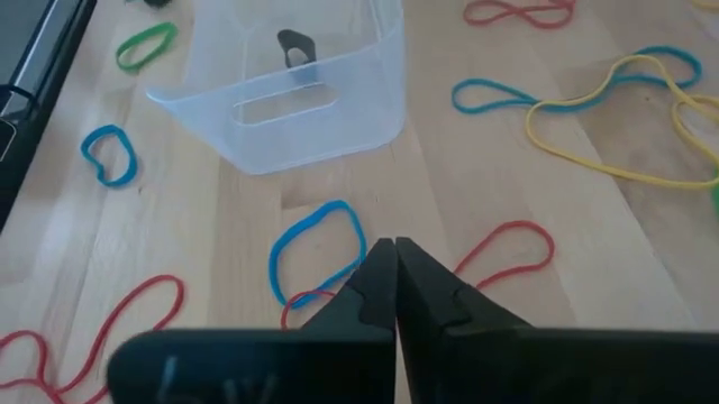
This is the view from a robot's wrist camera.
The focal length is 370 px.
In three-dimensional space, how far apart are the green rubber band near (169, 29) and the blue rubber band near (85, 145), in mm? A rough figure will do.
About 146 mm, straight-line.

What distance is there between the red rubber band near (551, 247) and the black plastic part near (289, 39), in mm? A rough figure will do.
My estimate is 235 mm.

